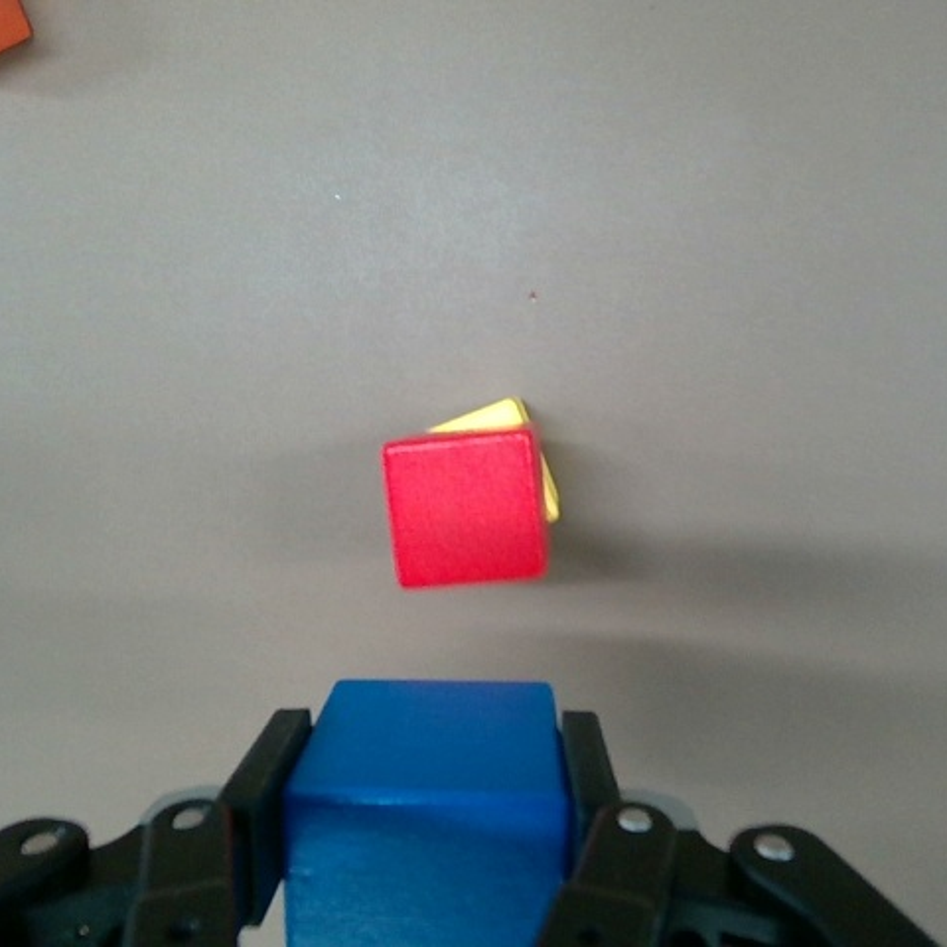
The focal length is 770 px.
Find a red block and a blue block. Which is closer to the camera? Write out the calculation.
Red block: pixel (466, 492), depth ≈ 24.0 cm
Blue block: pixel (427, 794), depth ≈ 13.3 cm
Compare the depths: 13.3 < 24.0
Closer to the camera: blue block
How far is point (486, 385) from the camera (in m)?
0.339
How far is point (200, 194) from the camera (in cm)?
34.1
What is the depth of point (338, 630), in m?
0.360
